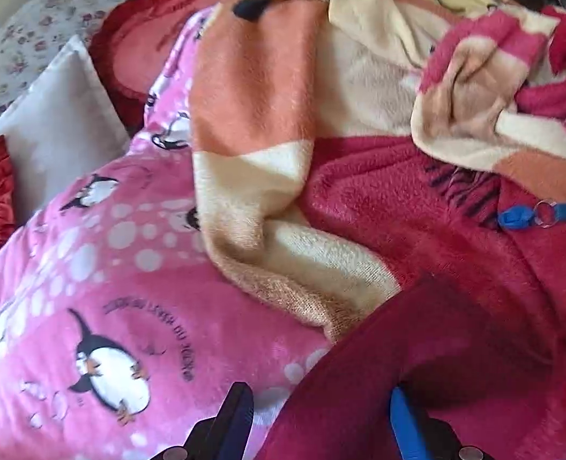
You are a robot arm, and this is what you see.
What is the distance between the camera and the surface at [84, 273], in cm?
14.4 centimeters
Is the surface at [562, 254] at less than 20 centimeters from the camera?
yes
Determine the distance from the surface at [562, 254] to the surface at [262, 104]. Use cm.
17.9 centimeters
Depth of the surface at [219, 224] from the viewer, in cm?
16.9 centimeters
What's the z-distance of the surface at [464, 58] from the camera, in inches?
6.6 inches
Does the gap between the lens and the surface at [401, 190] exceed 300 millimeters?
no
